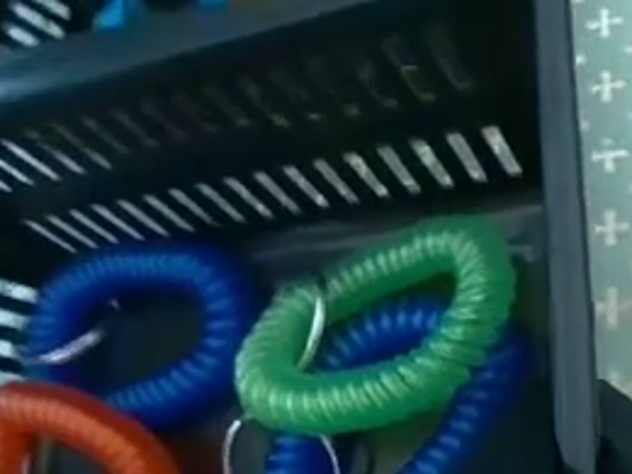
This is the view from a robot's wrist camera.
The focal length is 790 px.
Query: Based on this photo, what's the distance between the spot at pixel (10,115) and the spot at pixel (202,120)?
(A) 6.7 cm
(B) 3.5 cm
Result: (B) 3.5 cm
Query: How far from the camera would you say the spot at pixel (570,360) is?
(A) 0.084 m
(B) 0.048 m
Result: (A) 0.084 m
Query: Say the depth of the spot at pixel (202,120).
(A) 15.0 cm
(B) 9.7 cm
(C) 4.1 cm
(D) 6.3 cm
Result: (A) 15.0 cm
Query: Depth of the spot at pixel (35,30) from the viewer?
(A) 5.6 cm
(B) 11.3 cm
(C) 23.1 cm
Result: (C) 23.1 cm
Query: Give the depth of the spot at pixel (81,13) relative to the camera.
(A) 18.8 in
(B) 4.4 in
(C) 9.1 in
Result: (C) 9.1 in
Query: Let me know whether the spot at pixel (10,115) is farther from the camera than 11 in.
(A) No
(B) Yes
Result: (A) No
